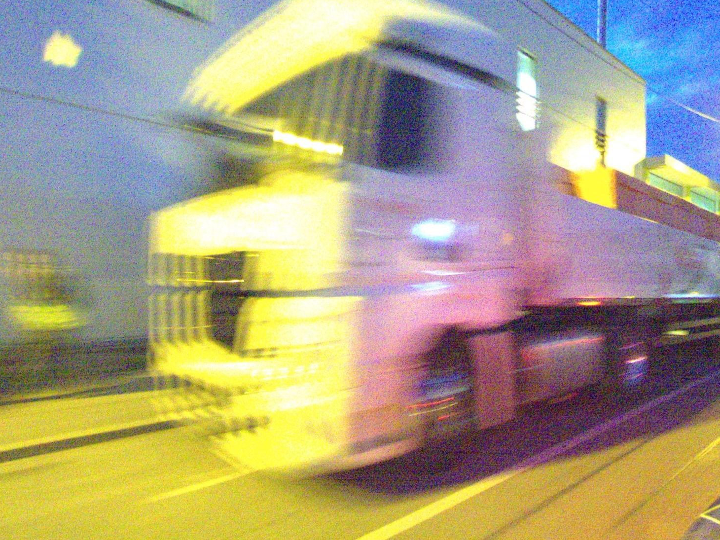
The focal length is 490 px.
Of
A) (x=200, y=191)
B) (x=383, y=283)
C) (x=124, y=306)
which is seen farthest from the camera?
(x=124, y=306)

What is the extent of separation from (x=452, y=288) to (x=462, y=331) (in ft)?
2.56

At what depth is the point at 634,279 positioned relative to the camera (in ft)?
20.5

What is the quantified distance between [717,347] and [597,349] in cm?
660

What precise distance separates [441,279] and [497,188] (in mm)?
1038

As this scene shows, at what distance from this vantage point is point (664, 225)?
719 centimetres

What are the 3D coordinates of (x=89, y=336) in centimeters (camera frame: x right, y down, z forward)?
(-456, 108, 792)

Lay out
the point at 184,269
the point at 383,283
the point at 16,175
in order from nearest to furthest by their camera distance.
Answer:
the point at 383,283 → the point at 184,269 → the point at 16,175

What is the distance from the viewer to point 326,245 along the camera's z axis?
3.20 metres

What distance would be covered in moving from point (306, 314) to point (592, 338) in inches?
153

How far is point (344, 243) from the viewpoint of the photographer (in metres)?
3.23

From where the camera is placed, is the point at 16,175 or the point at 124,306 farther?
the point at 124,306

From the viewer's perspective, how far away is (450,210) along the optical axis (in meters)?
3.89

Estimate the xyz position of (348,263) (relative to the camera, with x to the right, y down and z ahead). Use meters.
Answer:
(-0.08, -0.04, 3.26)

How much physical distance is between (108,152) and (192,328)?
17.8ft

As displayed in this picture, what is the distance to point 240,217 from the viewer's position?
3.58 metres

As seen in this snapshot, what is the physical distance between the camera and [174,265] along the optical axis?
15.4 feet

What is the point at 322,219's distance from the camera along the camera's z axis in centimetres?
313

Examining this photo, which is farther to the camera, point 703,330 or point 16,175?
point 703,330

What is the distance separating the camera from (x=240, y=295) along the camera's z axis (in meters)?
3.62

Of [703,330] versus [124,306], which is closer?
[124,306]

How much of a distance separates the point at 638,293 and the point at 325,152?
16.3 ft

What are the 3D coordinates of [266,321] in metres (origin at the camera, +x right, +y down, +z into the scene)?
(-0.65, 0.34, 3.31)
